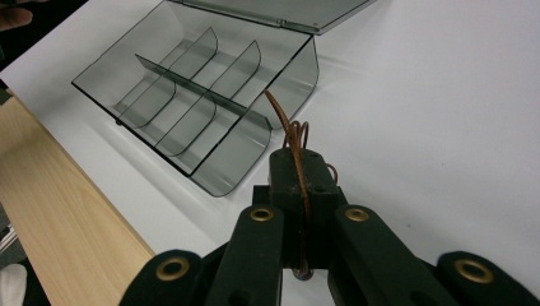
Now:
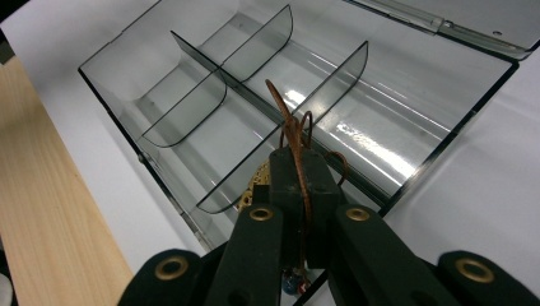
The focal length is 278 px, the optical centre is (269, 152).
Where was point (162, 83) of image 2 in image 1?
[132, 92]
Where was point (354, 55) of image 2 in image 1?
[247, 49]
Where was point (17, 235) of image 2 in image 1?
[25, 219]
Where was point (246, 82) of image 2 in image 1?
[190, 81]
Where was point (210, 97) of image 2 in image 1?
[165, 94]
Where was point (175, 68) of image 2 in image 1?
[140, 81]
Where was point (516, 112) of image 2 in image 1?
[346, 70]
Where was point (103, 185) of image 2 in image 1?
[93, 163]
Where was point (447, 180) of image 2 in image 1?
[309, 112]
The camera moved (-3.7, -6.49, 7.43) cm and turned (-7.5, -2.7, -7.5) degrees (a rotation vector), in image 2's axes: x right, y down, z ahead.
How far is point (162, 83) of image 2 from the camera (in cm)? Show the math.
Match in image 1: (132, 92)
Lens distortion: small
With the camera's turn undone = (132, 92) rotated by (7.5, 2.7, 7.5) degrees = (154, 37)
Shift in y = 37 - 83 = -46 px
Pixels from centre = 37 - 152 = -115 px
Depth = (focal length · move down - pixels from centre · move ahead) / shift = (278 · (-6.49) - (-115) · 7.43) / (-46) = (-1804.22 - (-854.45)) / (-46) = -949.77 / (-46) = 20.6 cm
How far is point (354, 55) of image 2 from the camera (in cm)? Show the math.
Match in image 1: (247, 49)
Lens distortion: small
With the camera's turn undone = (247, 49) rotated by (7.5, 2.7, 7.5) degrees = (276, 4)
Shift in x = 276 - 354 = -78 px
Pixels from centre = 276 - 269 = 7 px
Depth = (focal length · move right - pixels from centre · move ahead) / shift = (278 · (-3.7) - 7 · 7.43) / (-78) = (-1028.6 - 52.01) / (-78) = -1080.61 / (-78) = 13.9 cm
